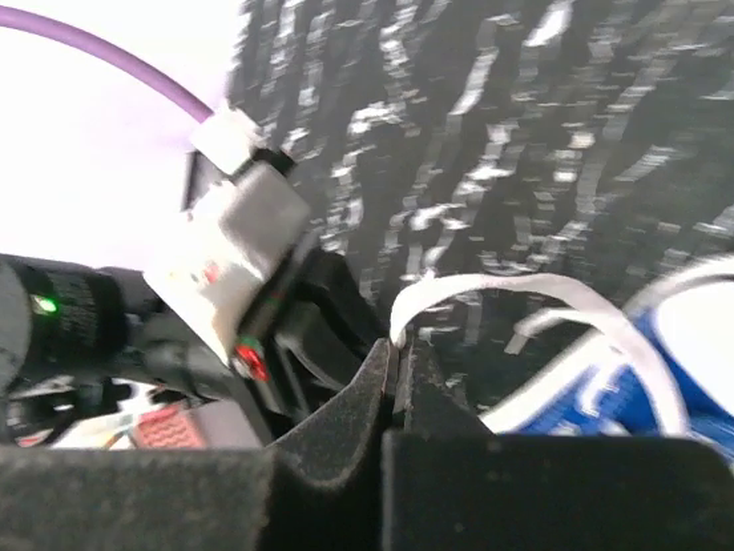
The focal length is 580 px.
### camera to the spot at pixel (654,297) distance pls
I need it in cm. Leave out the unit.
27.5

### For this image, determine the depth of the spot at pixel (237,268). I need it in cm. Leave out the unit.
21.4

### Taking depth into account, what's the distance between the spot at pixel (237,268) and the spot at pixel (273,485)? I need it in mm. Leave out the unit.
179

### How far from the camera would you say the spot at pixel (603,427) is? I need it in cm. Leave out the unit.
26.0

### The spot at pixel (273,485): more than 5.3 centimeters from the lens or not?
No

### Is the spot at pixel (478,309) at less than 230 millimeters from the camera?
No

